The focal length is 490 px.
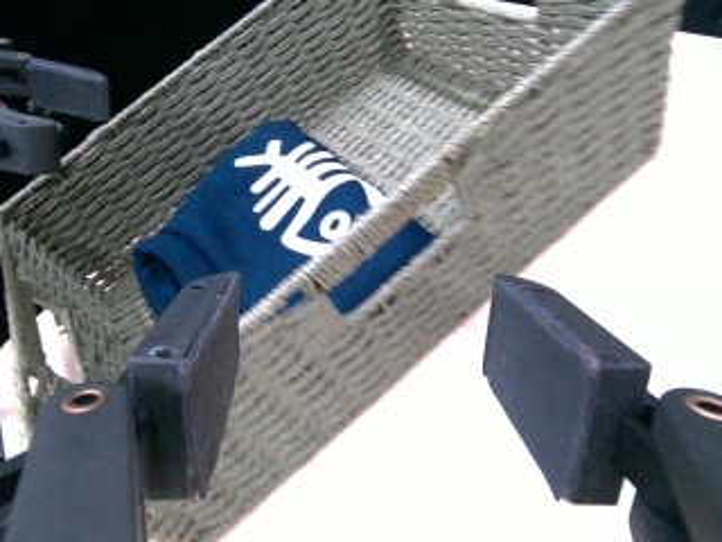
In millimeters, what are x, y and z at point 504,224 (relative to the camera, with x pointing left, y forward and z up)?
(-77, 276, 25)

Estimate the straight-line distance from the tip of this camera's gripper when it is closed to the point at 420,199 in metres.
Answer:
0.121

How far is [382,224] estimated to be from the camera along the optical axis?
0.720 ft

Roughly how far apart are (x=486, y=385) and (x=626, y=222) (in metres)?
0.133

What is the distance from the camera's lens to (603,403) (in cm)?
7.2

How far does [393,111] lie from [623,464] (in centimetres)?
40.6

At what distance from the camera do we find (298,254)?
318 millimetres

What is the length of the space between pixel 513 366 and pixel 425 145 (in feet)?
1.089

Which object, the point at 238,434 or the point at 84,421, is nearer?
the point at 84,421

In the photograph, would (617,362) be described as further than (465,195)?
No

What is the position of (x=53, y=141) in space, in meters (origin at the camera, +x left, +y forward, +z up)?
(0.133, 0.199, 0.056)

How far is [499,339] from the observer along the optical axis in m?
0.098

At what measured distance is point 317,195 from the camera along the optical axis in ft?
1.094

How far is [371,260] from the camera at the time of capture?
0.922ft

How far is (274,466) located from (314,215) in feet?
0.517

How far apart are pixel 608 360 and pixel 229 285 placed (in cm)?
6.5

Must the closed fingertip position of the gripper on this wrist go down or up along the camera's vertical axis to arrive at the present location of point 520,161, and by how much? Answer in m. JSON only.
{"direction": "up", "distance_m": 0.062}

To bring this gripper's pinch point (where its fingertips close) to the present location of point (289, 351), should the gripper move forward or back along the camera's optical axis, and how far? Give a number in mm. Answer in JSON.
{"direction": "forward", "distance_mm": 115}

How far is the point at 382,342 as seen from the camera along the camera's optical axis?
0.877 feet

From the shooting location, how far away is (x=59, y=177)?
1.169ft

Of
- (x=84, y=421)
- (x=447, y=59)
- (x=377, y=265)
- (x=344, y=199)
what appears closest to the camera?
(x=84, y=421)

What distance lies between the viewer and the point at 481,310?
308mm

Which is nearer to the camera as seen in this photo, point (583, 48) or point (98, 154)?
point (583, 48)

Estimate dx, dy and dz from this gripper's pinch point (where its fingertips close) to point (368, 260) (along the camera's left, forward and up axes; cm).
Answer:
(-0.6, 16.8, 1.2)

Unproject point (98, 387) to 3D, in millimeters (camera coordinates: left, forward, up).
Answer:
(38, 67, -17)

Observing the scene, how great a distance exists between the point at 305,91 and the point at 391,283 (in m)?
0.269

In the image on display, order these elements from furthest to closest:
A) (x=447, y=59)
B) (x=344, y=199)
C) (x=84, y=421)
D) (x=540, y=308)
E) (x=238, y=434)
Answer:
(x=447, y=59), (x=344, y=199), (x=238, y=434), (x=540, y=308), (x=84, y=421)
